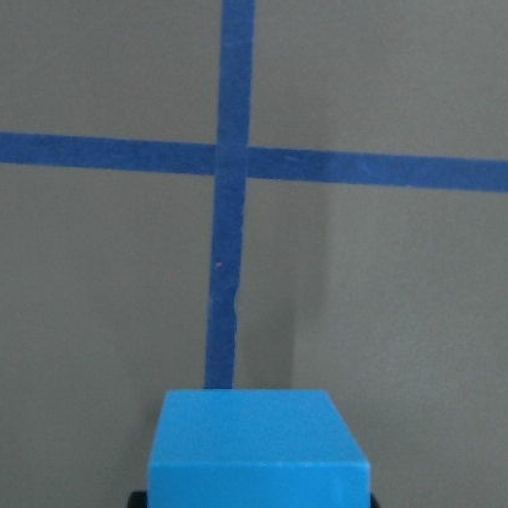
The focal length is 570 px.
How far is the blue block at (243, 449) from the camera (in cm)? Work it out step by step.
True span: about 4.7 cm
Edges: (152, 449), (360, 449)
Span in pixels = 360 - 152 = 208 px
Depth = focal length * true span / span in pixels = 570 * 4.7 / 208 = 12.9 cm
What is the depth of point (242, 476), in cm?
12.2
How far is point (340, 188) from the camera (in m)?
0.18
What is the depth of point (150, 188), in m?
0.18
